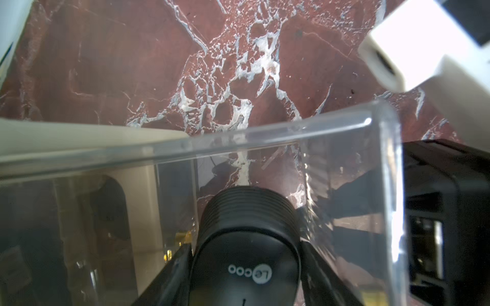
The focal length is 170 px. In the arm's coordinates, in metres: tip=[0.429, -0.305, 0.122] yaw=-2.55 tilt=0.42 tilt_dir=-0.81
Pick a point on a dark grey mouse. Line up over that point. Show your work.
Dark grey mouse: pixel (248, 238)
Going straight down, the gripper lands at: (244, 249)
Offset right in the picture ≈ 0.003 m
Offset up in the picture ≈ 0.016 m
Picture right, in the arm's axes = (cos(yaw), sin(yaw)) = (cos(-2.55), sin(-2.55)) = (-0.830, -0.558)
Picture up, in the arm's axes = (-sin(yaw), cos(yaw)) = (0.558, -0.830)
Move = offset right * picture right + offset up * picture up = 0.003 * (-0.830, -0.558) + 0.016 * (0.558, -0.830) = (0.006, -0.015) m
Target = tip + move = (0.429, -0.305) + (0.006, -0.015) = (0.435, -0.320) m
Length of the move = sqrt(0.006^2 + (-0.015)^2) = 0.016 m
Lined up to begin with (within 0.02 m)? 0.016 < 0.02, so yes
